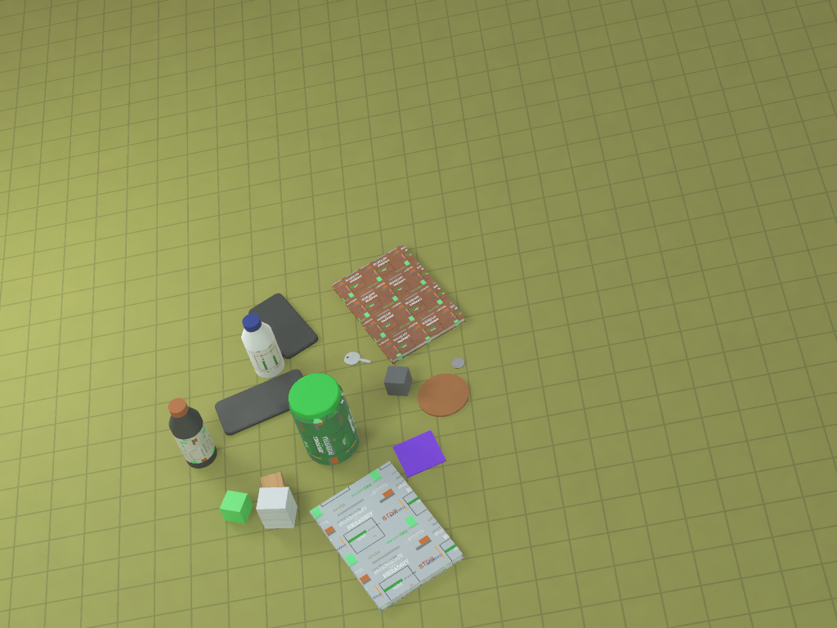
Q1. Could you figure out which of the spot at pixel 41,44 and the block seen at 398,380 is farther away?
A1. spot at pixel 41,44

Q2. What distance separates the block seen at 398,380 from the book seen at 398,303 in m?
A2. 0.19

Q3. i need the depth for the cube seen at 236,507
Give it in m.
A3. 2.83

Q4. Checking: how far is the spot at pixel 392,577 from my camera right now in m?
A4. 2.71

